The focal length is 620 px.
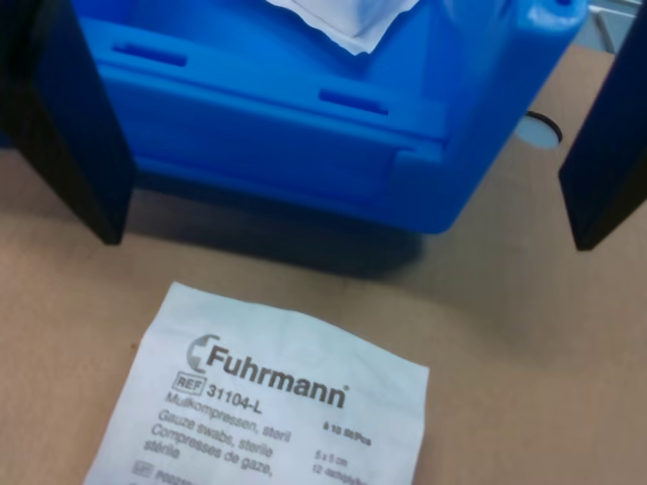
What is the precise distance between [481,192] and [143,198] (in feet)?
0.449

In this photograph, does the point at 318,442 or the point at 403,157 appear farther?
the point at 403,157

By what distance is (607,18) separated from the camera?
0.388 m

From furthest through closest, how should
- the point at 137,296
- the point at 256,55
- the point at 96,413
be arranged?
the point at 256,55, the point at 137,296, the point at 96,413

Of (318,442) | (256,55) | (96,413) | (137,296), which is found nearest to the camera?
(318,442)

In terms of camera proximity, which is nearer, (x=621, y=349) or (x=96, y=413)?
(x=96, y=413)

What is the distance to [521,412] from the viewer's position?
0.655 ft

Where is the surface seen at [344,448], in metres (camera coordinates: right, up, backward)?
(0.004, -0.049, -0.148)

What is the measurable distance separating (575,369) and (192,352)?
0.133 metres

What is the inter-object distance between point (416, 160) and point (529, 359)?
0.082 m

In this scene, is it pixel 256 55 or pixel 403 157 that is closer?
pixel 403 157

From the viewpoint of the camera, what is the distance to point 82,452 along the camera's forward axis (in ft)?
0.545

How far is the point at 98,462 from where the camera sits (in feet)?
0.460

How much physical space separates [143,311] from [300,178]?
66mm

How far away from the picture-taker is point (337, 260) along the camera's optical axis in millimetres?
225

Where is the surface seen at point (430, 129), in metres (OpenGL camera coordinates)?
(0.031, 0.033, -0.186)

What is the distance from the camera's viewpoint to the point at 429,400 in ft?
0.644

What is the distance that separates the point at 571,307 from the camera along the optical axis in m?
0.232

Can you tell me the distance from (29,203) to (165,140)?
5.6 centimetres

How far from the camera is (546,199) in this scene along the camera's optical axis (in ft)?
0.880

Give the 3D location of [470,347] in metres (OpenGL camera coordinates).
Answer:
(0.049, -0.036, -0.212)

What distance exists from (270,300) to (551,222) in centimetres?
12.6

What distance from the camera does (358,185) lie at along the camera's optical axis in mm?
202
